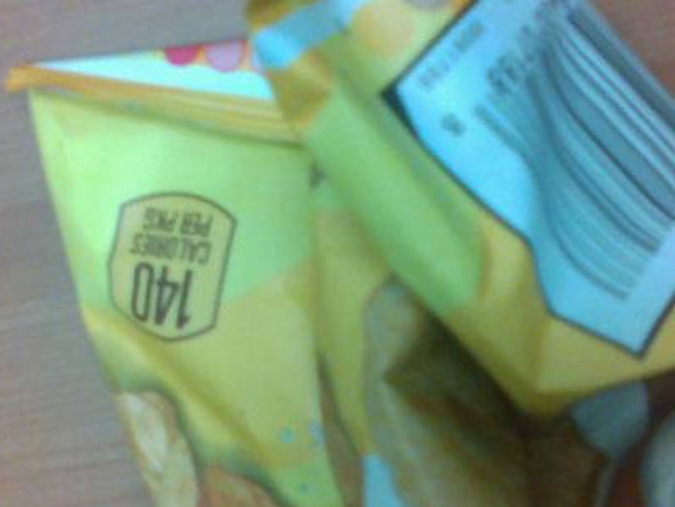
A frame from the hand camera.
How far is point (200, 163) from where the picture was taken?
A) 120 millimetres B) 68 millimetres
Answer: A
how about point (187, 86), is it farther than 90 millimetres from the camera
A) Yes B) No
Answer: A
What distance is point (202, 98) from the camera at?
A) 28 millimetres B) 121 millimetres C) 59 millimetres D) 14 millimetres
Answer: B
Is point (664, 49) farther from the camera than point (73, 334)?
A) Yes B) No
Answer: B
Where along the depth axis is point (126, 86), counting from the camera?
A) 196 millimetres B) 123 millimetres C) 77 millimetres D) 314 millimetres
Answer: B
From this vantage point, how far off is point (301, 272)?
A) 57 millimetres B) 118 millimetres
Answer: B
